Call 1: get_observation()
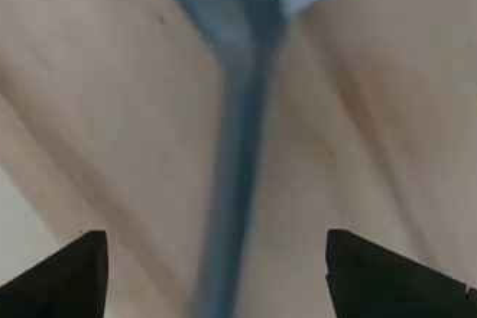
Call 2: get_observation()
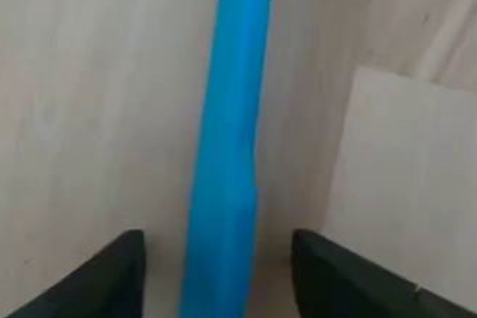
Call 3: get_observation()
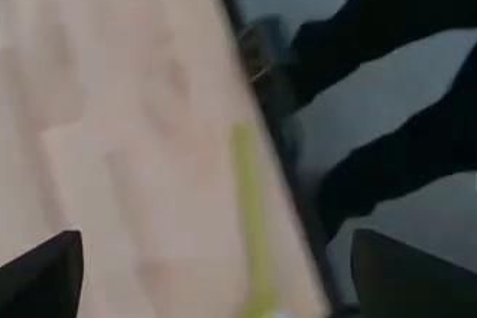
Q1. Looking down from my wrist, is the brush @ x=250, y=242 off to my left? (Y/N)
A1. N

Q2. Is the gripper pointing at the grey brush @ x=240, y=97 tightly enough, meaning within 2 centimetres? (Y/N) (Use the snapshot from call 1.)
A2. N

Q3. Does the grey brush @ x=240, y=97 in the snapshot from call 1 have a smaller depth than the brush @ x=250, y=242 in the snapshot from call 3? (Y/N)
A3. Y

